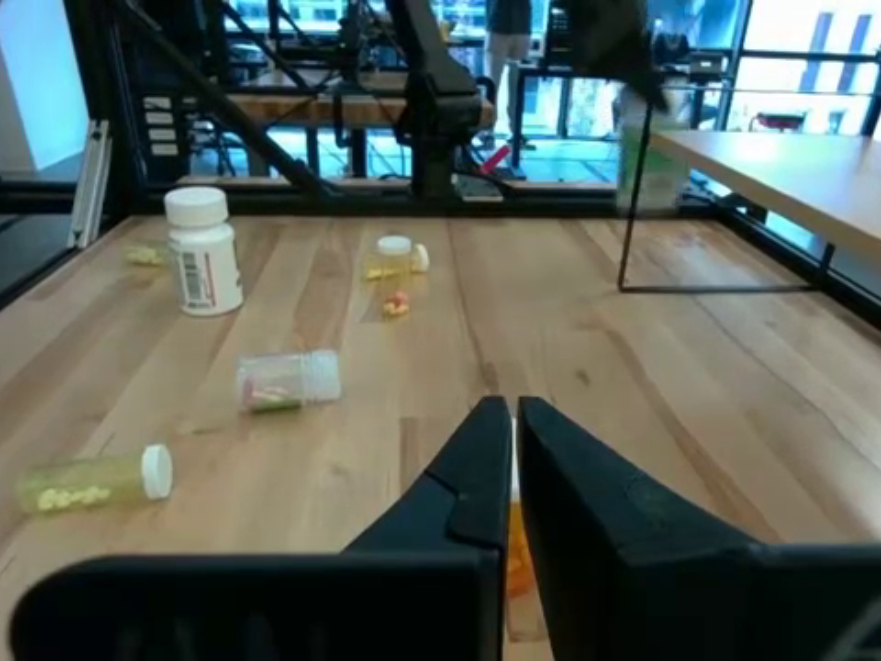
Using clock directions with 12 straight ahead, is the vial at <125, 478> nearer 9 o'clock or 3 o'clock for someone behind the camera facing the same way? 9 o'clock
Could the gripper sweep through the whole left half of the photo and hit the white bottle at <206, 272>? yes
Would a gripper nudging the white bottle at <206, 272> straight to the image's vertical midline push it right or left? right
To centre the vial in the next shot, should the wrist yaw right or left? left
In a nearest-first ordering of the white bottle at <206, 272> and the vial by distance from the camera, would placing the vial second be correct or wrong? wrong
